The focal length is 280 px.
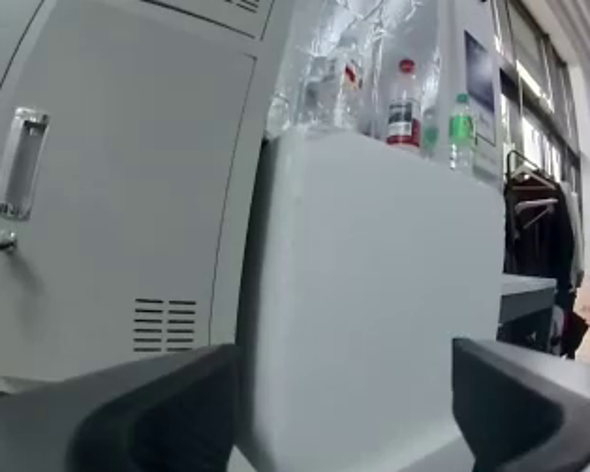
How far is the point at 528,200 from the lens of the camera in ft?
4.405

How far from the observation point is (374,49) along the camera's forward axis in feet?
1.706

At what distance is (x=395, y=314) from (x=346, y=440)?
0.632 ft

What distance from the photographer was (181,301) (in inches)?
12.64

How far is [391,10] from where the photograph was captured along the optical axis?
536 mm

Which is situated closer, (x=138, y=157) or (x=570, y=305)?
(x=138, y=157)

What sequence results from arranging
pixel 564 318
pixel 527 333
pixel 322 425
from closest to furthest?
pixel 322 425, pixel 527 333, pixel 564 318

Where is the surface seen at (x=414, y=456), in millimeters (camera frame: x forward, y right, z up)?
(399, 186, -387)

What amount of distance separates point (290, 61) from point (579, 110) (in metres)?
5.571

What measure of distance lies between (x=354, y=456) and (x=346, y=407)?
9.3cm

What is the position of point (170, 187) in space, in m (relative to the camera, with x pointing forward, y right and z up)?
(0.309, -0.140, 0.052)

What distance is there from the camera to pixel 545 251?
49.74 inches

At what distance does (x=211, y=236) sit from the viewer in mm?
333

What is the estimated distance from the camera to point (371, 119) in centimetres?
52.2

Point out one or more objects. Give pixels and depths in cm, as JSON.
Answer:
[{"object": "white cabinet", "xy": [378, 294], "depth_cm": 36.4}]

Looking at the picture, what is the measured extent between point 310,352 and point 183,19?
439mm

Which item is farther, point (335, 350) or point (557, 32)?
point (557, 32)

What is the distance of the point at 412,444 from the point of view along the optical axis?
0.409 m
